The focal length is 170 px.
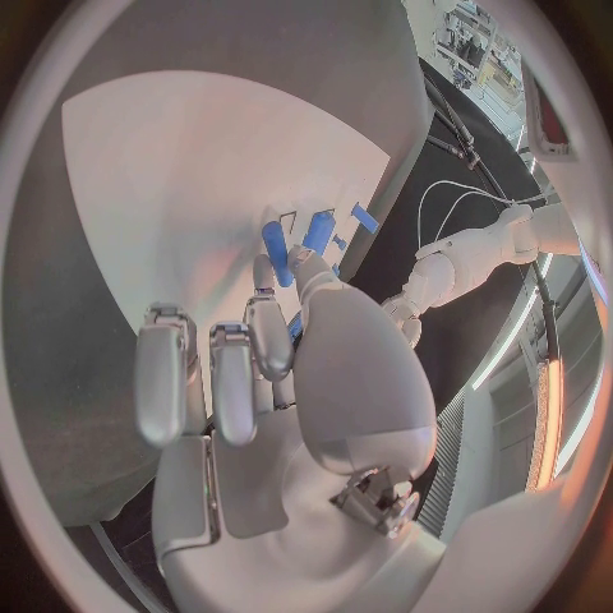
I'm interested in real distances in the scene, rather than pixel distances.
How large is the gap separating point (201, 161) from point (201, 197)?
0.02 m

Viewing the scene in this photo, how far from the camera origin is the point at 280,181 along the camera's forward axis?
11.3cm

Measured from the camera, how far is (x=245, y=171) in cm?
8.7

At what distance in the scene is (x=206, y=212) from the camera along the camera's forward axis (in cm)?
8.3

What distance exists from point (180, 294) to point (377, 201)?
41.6cm

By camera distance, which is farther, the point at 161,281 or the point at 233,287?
the point at 233,287

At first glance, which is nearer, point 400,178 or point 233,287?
point 233,287

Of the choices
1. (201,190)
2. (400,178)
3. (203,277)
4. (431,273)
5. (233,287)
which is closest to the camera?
(201,190)

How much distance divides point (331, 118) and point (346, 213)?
14.4 cm

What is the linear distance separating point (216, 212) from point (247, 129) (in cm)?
4.2

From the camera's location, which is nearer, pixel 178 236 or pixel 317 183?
pixel 178 236

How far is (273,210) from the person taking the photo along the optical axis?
0.412 feet

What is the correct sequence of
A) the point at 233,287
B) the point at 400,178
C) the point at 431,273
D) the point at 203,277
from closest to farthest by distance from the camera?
the point at 203,277, the point at 233,287, the point at 431,273, the point at 400,178

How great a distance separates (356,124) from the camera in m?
0.13

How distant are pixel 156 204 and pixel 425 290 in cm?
40.5

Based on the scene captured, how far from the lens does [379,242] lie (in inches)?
27.62

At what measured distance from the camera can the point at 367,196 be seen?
27.1 cm

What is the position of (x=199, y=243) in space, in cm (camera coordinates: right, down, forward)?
(-6.1, -3.0, 9.1)

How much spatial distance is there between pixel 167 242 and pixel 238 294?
3.34 inches

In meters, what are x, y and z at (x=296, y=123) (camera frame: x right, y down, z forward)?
(-0.002, -0.097, 0.089)

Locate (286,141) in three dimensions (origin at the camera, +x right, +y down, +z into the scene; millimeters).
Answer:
(-9, -88, 94)

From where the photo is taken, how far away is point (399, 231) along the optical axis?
0.64m

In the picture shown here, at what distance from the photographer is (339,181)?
173 mm
